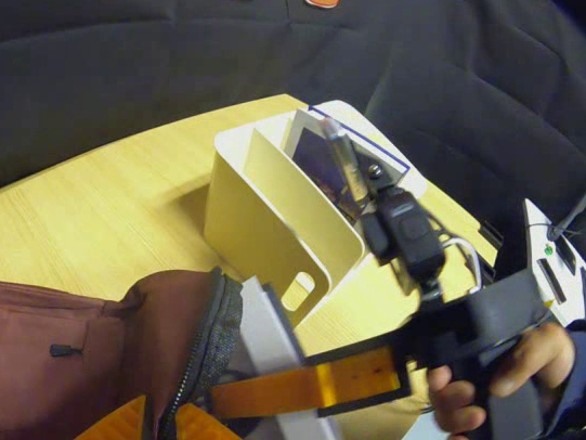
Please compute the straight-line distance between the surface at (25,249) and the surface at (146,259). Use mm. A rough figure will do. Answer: Between the surface at (25,249) and the surface at (146,259), the distance is 199 millimetres.
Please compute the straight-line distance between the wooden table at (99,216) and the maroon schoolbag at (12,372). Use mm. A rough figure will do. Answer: Between the wooden table at (99,216) and the maroon schoolbag at (12,372), the distance is 344 millimetres.
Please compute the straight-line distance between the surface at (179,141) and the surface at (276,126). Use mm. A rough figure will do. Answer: Between the surface at (179,141) and the surface at (276,126), the distance is 284 millimetres.
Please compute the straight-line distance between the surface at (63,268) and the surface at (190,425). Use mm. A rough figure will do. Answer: Between the surface at (63,268) and the surface at (190,425), the distance is 440 millimetres.
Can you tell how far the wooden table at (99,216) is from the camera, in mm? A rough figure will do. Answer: The wooden table at (99,216) is at a depth of 511 millimetres.
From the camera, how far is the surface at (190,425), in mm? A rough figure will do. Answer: The depth of the surface at (190,425) is 99 millimetres.
